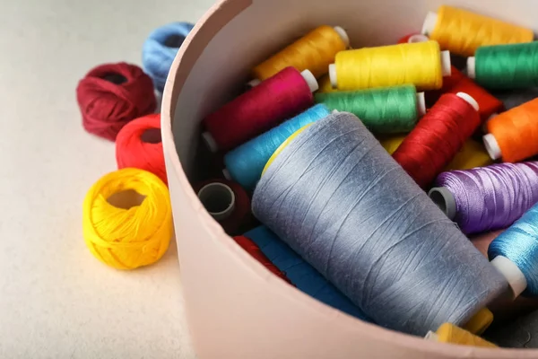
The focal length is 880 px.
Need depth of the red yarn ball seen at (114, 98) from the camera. 52.4 cm.
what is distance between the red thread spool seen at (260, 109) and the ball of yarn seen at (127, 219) 9.5 cm.
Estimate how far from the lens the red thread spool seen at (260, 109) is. 43.5 cm.
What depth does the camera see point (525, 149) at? 43.8 cm.
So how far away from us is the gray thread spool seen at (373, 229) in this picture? 35.6 cm.
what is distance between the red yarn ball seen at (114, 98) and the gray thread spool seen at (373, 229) 22.6 cm.
